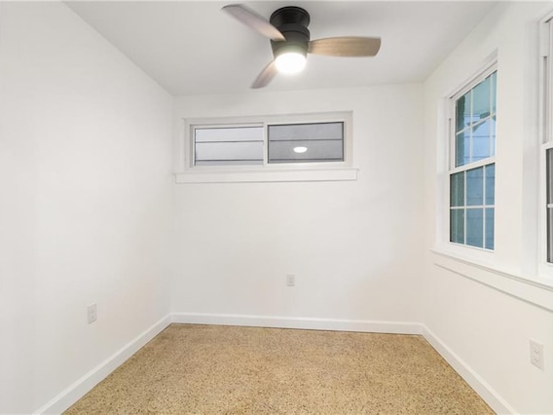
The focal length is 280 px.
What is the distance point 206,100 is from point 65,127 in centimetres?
156

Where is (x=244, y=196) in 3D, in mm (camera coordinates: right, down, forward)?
(-332, -116, 2903)

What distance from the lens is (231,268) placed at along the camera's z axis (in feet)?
9.57

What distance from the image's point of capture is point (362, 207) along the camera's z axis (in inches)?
109

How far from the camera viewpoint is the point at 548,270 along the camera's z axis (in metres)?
1.43

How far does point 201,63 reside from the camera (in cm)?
229

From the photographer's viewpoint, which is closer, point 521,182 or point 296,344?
point 521,182

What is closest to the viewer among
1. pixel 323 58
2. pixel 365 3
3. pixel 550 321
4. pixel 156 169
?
pixel 550 321

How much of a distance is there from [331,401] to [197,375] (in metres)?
0.93

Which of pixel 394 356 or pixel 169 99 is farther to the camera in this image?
pixel 169 99

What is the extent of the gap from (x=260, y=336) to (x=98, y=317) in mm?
1371

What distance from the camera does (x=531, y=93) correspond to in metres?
1.49

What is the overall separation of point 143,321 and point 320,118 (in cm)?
255

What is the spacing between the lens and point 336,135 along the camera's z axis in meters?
2.92

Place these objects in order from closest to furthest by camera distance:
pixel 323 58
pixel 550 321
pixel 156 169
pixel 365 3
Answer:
pixel 550 321, pixel 365 3, pixel 323 58, pixel 156 169

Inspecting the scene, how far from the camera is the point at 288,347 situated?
7.91 feet

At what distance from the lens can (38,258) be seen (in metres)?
1.45

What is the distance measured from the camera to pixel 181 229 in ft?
9.74

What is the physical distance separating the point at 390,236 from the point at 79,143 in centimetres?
264

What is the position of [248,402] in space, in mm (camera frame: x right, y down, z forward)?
(-171, 1185, 1699)

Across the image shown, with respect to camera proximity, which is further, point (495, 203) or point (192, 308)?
point (192, 308)

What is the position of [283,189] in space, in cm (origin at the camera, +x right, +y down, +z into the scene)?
(7, -18, 286)

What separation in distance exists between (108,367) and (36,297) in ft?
2.76
